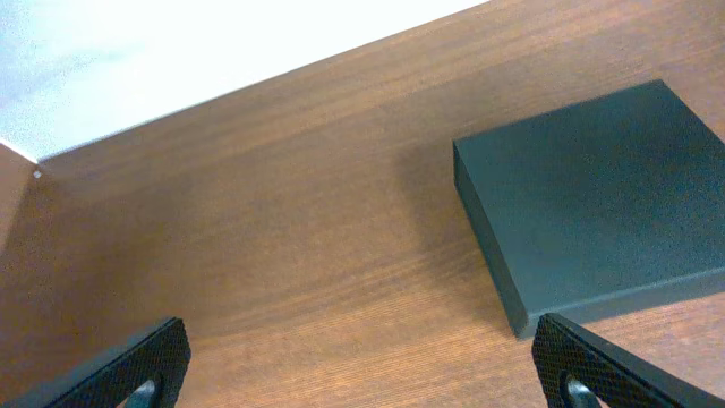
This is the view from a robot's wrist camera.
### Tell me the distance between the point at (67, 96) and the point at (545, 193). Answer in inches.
27.1

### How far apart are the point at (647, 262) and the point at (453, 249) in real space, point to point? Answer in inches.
6.7

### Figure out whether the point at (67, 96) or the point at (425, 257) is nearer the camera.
point at (425, 257)

